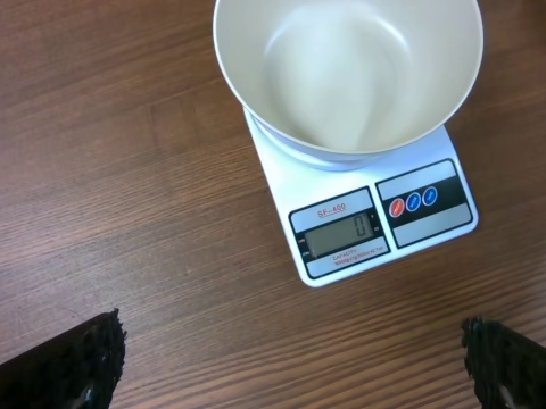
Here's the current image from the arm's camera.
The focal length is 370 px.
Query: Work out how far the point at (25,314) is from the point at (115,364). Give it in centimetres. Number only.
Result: 26.7
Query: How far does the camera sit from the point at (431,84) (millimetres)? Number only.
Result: 254
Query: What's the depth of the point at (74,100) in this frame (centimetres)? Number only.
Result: 33.8
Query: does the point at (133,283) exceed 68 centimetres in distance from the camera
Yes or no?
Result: No
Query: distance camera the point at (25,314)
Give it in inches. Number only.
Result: 12.1
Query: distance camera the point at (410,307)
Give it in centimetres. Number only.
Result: 29.1
